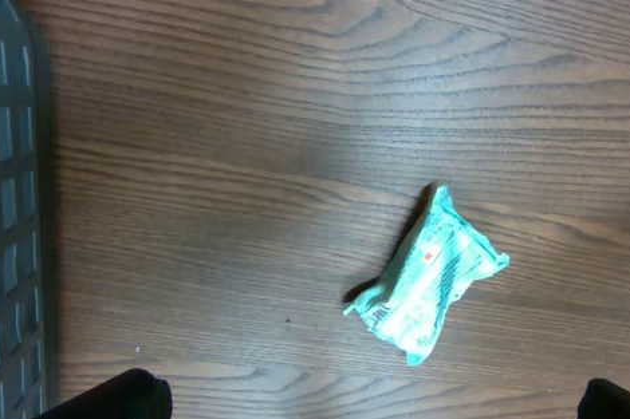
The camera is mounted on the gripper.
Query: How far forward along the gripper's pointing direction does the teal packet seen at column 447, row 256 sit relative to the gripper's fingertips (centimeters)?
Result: About 20.5 cm.
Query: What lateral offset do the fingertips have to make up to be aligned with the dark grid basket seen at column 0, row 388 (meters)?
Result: Left by 0.203 m.
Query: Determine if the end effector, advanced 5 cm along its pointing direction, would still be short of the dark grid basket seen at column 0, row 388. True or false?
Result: True.
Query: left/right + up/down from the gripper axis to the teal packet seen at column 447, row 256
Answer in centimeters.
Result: Right by 5.3 cm, down by 7.4 cm.
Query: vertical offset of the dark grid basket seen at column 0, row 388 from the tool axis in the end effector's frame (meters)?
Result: Down by 0.104 m.
